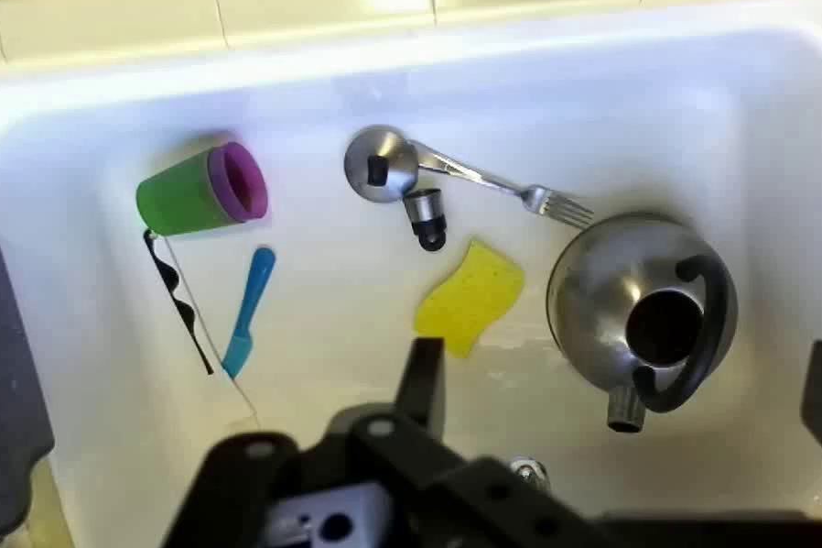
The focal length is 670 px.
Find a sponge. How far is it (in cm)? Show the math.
Position in the image: (474, 296)
Edges: (442, 278), (494, 321)
Size in the image = sqrt((494 - 442)^2 + (321 - 278)^2) = 67 px
Physical size ≈ 5.5 cm
Depth = focal length * physical size / size in the image = 670 * 5.5 / 67 = 55.0 cm
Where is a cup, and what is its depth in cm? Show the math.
Position in the image: (182, 196)
Edges: (142, 219), (261, 172)
Size in the image = sqrt((261 - 142)^2 + (219 - 172)^2) = 128 px
Physical size ≈ 9.1 cm
Depth = focal length * physical size / size in the image = 670 * 9.1 / 128 = 47.6 cm
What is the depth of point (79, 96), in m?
0.437
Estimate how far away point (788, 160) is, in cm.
46.8
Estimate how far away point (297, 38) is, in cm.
39.6
